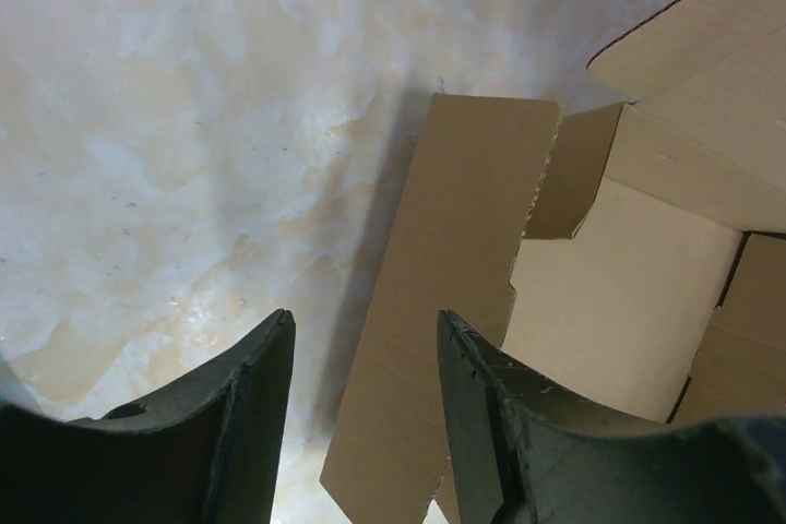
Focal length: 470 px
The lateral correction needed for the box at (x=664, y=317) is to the right.
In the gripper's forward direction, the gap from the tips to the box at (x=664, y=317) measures 105 millimetres.
